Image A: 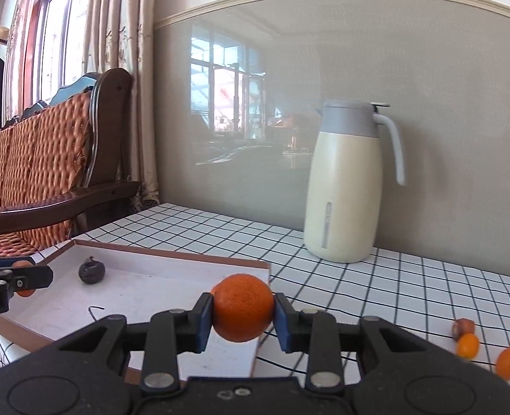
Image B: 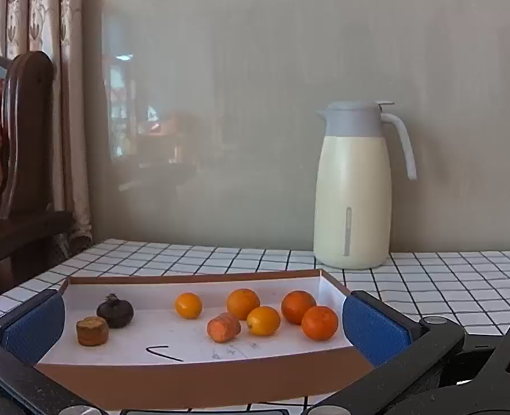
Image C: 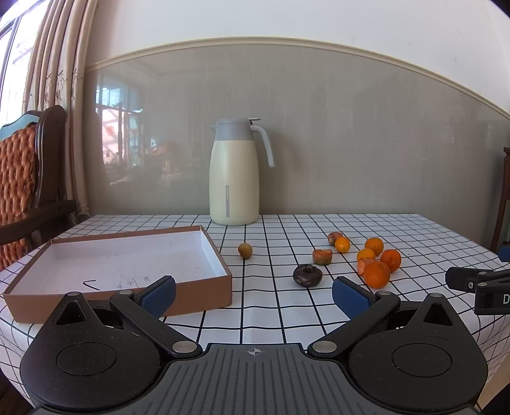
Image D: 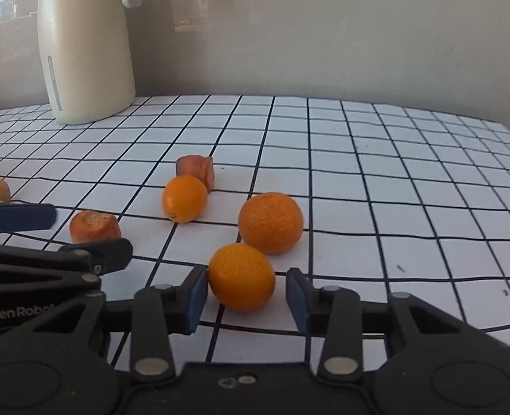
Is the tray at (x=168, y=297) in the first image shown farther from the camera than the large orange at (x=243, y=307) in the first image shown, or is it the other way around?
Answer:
the tray
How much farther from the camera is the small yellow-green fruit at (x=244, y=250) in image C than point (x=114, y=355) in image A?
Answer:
14.4 inches
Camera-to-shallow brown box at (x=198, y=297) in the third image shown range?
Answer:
10.8 inches
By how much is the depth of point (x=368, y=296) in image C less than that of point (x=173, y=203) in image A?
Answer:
28.8 inches
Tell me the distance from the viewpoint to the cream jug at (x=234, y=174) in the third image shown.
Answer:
22.9 inches
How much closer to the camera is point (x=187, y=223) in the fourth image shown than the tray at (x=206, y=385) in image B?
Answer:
3.9 inches
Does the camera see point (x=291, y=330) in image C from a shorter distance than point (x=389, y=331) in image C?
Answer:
nope
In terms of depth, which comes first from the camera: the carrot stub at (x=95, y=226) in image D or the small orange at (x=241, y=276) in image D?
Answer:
the small orange
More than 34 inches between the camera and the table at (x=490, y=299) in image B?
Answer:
nope
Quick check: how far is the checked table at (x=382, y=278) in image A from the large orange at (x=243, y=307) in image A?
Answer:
14.9 inches
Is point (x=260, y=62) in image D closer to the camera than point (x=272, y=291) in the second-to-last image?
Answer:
nope
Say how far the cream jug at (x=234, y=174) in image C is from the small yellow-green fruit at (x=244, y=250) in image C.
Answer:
9.1 inches
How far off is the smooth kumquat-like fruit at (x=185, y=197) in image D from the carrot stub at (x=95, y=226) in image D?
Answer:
2.5 inches
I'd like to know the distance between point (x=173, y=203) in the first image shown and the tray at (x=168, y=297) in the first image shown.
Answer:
20.1 inches
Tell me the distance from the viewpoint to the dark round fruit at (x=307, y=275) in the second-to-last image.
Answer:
13.3 inches
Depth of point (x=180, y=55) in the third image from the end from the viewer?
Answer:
32.8 inches
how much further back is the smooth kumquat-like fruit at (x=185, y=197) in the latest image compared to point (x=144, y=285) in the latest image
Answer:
1.3 inches
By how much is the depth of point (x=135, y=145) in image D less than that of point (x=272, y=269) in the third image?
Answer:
2.7 inches
